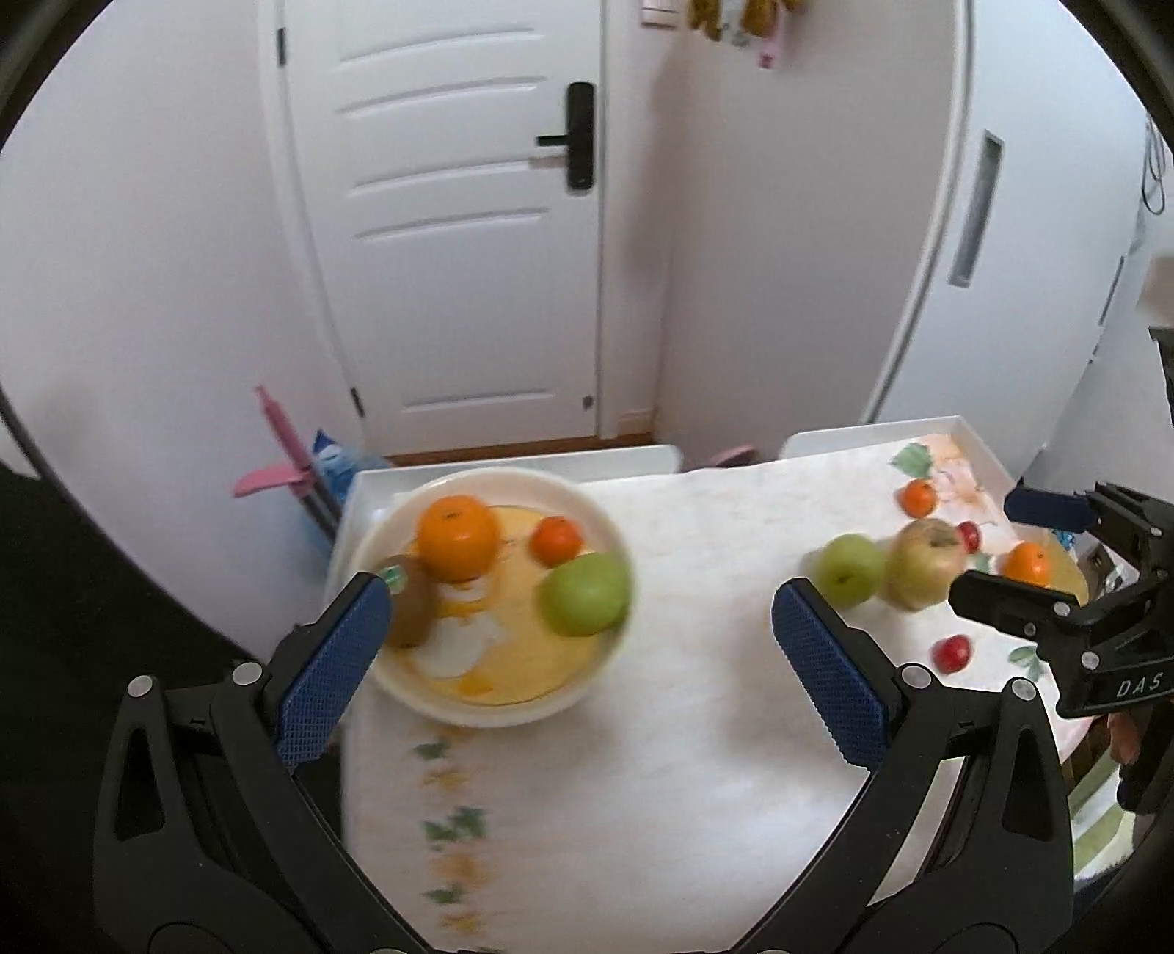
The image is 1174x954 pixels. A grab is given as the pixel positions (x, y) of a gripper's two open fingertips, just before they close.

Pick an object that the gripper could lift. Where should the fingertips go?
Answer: [[894, 485], [944, 509]]

